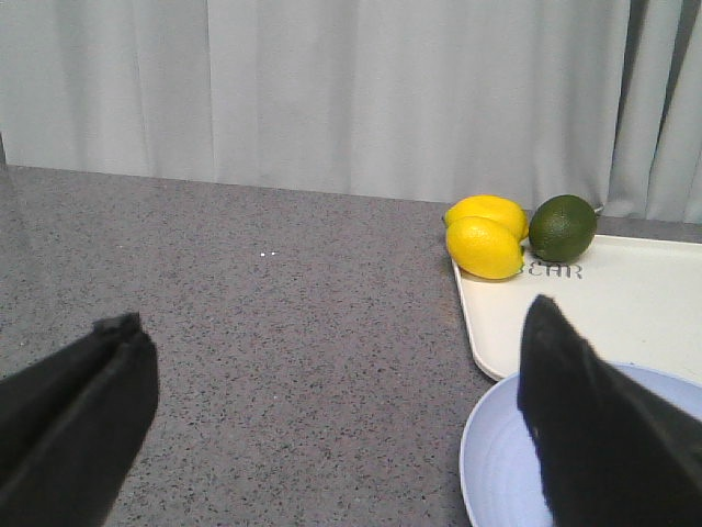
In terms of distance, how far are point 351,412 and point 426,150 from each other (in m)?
0.41

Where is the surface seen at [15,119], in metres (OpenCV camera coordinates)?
(-0.445, -0.159, 0.718)

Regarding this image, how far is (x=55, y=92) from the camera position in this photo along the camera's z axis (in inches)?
27.48

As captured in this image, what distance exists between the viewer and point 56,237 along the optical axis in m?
0.58

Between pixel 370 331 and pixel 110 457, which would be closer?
pixel 110 457

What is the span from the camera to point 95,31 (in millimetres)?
659

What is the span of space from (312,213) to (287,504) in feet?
1.32

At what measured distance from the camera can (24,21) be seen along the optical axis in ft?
2.17

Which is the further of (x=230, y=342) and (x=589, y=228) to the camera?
(x=589, y=228)

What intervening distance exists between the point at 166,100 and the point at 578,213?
0.51 metres

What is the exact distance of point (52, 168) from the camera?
746mm

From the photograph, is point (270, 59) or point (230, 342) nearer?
point (230, 342)

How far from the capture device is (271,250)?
0.59 meters

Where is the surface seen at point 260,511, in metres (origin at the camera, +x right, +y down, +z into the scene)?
(-0.054, 0.160, 0.319)

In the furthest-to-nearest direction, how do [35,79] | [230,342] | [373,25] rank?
[35,79], [373,25], [230,342]

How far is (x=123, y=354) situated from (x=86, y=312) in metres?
0.44

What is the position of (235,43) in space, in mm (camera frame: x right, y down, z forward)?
(-141, -236, 653)

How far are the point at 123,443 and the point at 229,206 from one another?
24.08 inches

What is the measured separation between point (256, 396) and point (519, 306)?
10.51 inches

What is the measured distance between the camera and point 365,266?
57.3cm

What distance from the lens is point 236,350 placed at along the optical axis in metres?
0.44

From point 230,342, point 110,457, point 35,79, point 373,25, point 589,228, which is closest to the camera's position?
point 110,457

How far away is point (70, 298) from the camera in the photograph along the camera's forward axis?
49.0 centimetres
